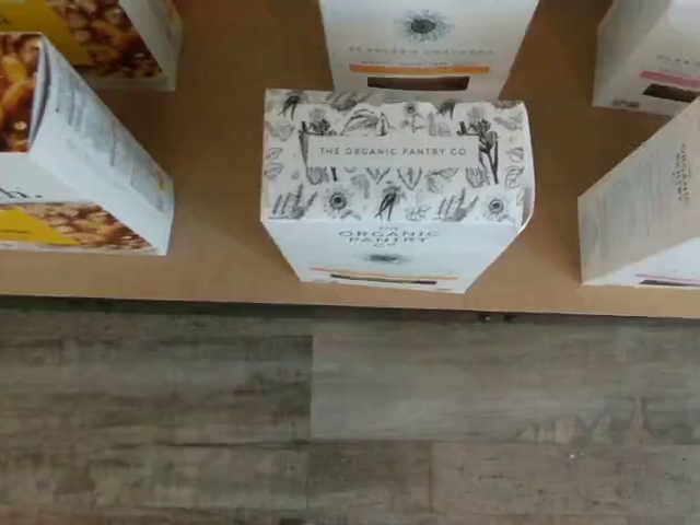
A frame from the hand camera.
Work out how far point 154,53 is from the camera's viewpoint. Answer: Depth: 45.4 centimetres.
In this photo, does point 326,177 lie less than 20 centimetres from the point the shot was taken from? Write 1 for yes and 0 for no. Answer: 0
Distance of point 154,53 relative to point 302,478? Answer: Roughly 33.3 centimetres.
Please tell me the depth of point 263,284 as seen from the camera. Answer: It's about 47.8 centimetres away.
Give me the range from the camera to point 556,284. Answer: Estimated at 47.6 centimetres.
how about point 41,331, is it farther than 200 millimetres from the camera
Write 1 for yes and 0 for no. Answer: 1
